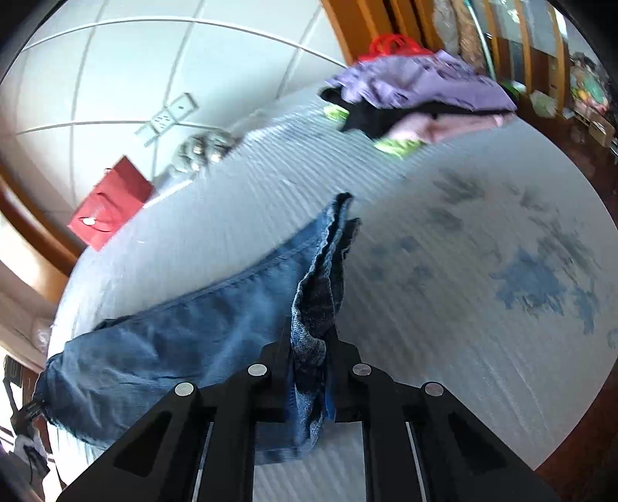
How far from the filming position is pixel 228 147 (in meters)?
0.42

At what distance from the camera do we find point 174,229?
32.7 cm

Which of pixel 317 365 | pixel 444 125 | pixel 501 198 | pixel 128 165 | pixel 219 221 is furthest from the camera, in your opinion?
pixel 128 165

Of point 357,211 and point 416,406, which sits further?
point 357,211

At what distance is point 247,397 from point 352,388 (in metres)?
0.04

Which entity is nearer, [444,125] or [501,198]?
[501,198]

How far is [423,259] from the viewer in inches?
6.31

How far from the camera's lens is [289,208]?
245mm

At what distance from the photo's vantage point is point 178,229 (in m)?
0.32

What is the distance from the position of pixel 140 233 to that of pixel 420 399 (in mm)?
503

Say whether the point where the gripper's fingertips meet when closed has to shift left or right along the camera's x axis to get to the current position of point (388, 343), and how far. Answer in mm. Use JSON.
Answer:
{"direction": "right", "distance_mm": 50}

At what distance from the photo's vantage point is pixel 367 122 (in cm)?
20.3

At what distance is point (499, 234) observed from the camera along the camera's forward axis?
0.471 ft

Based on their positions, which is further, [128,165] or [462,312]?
[128,165]

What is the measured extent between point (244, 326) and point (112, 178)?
515mm

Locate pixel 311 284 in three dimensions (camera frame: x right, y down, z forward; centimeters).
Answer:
(0.2, 1.1, 11.5)

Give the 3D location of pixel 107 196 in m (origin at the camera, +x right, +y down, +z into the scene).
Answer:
(-0.477, -0.155, 0.404)

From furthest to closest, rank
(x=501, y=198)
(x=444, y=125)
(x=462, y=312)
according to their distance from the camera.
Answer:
(x=444, y=125), (x=501, y=198), (x=462, y=312)

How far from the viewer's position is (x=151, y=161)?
672mm

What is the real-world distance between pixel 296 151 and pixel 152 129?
65.6 centimetres

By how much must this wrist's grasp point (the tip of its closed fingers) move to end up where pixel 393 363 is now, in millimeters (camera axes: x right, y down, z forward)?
(52, 27, 1)

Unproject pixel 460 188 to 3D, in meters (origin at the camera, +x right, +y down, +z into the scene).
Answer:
(0.142, -0.068, 0.180)

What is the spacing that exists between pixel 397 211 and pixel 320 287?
11.9 centimetres

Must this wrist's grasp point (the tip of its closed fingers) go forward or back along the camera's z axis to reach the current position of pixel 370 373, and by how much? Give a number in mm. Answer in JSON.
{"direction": "back", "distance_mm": 54}

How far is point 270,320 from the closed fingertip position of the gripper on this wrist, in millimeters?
47

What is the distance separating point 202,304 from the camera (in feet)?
0.65

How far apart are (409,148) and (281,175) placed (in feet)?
0.52
